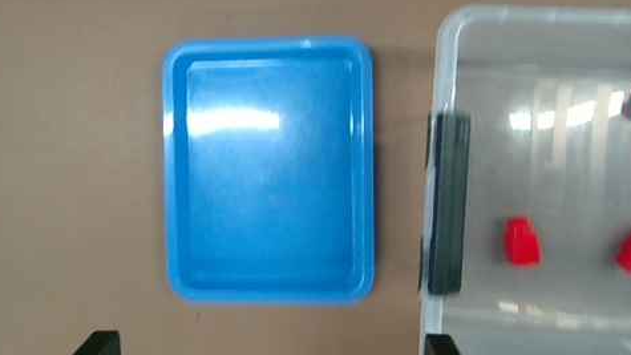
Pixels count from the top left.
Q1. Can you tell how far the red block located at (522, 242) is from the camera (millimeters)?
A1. The camera sees the red block located at (522, 242) at a depth of 621 millimeters.

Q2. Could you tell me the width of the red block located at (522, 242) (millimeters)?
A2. The breadth of the red block located at (522, 242) is about 39 millimeters.

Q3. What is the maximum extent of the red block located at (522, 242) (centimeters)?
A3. Based on the photo, the length of the red block located at (522, 242) is estimated at 6.0 centimeters.

